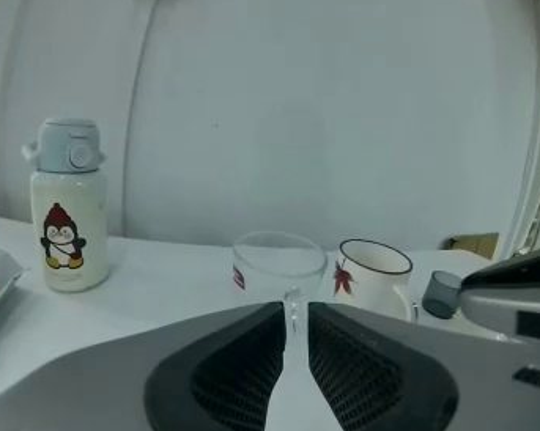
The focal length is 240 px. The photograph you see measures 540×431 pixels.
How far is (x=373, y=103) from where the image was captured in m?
0.521

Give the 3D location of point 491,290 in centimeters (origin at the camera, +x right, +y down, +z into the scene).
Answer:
(14.7, 5.5, 12.0)

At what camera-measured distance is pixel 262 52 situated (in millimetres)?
417

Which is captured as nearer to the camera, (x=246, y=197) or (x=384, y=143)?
(x=246, y=197)

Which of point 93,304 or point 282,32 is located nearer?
point 93,304

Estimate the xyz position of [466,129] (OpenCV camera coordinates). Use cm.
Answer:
(70.9, -29.8, 65.9)

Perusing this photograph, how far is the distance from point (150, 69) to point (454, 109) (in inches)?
34.69

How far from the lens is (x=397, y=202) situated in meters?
0.640

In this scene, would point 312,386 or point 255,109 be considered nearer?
point 312,386

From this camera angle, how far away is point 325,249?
0.609 meters

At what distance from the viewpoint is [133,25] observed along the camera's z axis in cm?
33.4

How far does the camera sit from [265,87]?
442 mm

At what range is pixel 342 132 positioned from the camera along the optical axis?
0.522 m

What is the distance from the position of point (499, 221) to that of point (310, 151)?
1215 millimetres

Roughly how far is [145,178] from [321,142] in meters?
0.385

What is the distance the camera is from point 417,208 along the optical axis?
0.679 metres

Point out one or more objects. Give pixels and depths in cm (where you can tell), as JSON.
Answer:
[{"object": "glass mug", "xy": [277, 263]}, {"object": "dark cup", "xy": [440, 291], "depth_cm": 26.5}, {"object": "white mug", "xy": [373, 276], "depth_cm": 19.5}]

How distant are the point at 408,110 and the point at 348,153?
23.9cm
